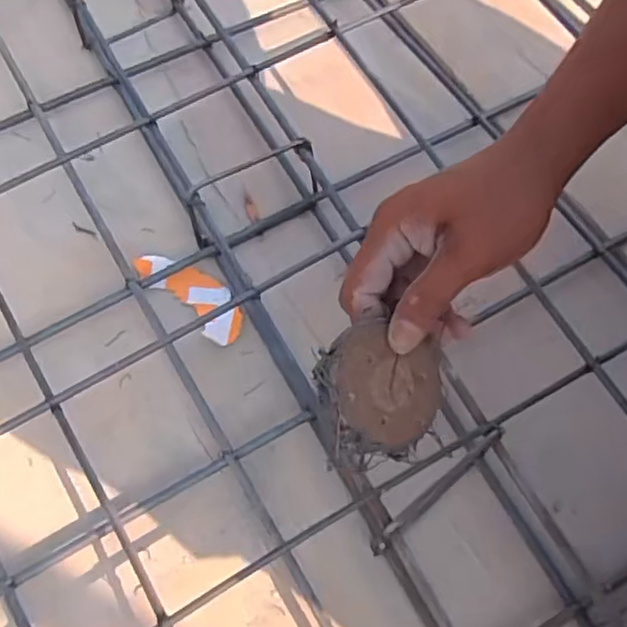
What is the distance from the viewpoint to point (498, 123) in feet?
2.119

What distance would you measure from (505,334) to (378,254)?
25.6 centimetres

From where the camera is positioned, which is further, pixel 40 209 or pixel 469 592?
pixel 40 209

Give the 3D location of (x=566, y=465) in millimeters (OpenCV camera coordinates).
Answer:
(202, 124, 514)

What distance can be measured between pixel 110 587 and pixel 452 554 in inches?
10.07

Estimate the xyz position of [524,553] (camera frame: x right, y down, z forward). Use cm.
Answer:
(15.8, 18.2, 47.7)

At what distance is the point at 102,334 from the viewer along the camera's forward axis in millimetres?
535

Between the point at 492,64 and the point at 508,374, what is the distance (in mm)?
344

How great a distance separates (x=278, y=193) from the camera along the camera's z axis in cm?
59.1

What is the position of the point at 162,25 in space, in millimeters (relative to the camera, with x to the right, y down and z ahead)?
(-155, -289, 679)

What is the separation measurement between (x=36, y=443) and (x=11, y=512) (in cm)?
5.4

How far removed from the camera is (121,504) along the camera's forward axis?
482 millimetres

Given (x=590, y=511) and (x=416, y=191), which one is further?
(x=590, y=511)

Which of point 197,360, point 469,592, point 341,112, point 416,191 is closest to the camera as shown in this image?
point 416,191

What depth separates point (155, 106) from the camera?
0.612 metres

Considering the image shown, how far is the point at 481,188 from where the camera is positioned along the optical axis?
1.081ft

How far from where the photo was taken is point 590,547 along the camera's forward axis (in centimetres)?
49.1

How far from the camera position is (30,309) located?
0.543 metres

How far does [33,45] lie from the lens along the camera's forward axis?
2.176 feet

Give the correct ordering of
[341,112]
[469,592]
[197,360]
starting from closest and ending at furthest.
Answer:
[469,592]
[197,360]
[341,112]

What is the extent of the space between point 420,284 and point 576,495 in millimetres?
282

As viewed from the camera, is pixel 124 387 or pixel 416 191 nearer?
pixel 416 191

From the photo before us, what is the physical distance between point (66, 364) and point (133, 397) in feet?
0.208
